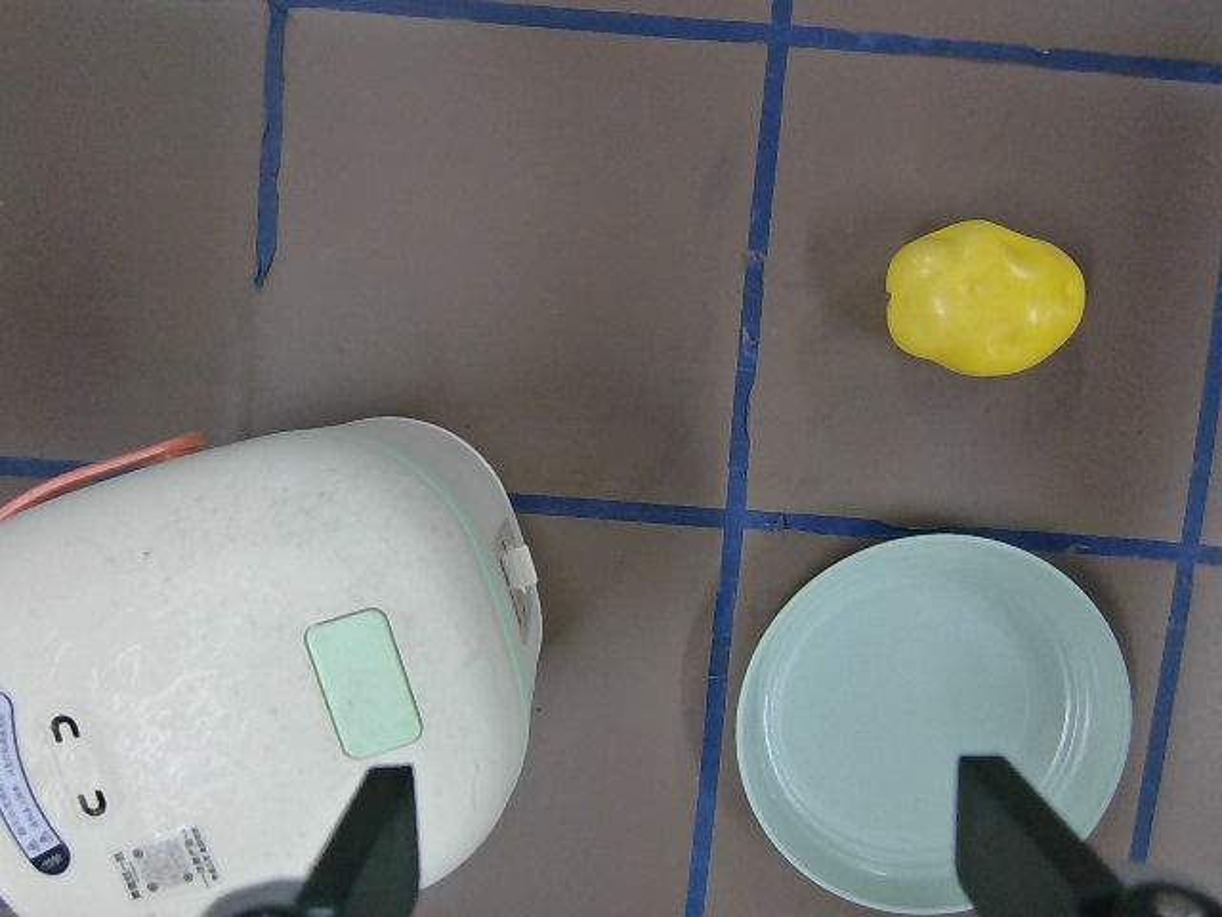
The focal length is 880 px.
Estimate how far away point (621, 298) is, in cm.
44.2
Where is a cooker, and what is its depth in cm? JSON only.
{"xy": [249, 650], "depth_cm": 27.1}
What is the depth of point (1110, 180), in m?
0.436
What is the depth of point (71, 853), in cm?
27.5
